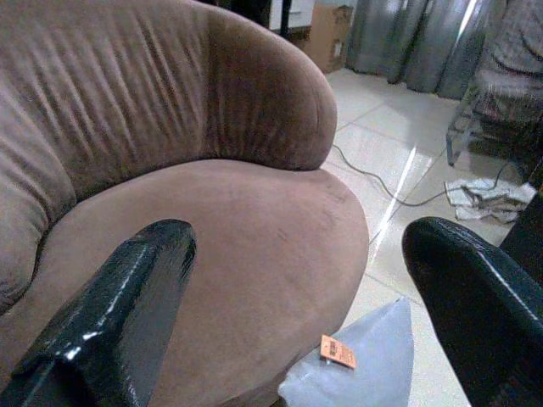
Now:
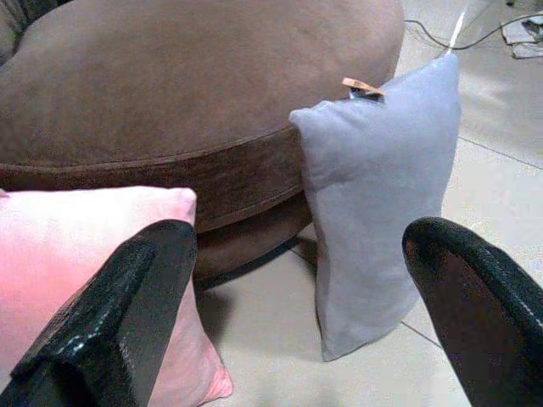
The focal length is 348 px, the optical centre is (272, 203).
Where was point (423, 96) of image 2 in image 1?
[383, 350]
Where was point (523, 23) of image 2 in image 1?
[463, 188]
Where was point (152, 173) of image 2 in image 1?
out of view
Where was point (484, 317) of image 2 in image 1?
on the gripper
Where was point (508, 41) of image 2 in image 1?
[452, 202]
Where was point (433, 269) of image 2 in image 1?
on the gripper
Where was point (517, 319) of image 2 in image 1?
on the gripper
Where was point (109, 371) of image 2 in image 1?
on the gripper
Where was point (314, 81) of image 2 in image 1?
[297, 334]
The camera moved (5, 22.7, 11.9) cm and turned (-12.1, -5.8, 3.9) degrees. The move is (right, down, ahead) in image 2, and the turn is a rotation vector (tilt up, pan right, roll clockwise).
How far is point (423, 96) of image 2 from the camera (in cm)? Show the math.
Same point in image 1: (383, 350)
Lens distortion: small
Without the rotation = (383, 350) rotated by (12.1, 5.8, -3.9) degrees = (422, 265)
Shift in y = 265 - 96 = 169 px
Pixels from centre = 265 - 203 = 62 px
Depth = (focal length * move down - pixels from centre * move ahead) / shift = (348 * 22.7 - 62 * 11.9) / 169 = (7899.6 - 737.8) / 169 = 7161.8 / 169 = 42.4 cm
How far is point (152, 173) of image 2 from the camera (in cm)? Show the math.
Same point in image 1: out of view, so can't triangulate
Depth by eye: about 36.9 cm
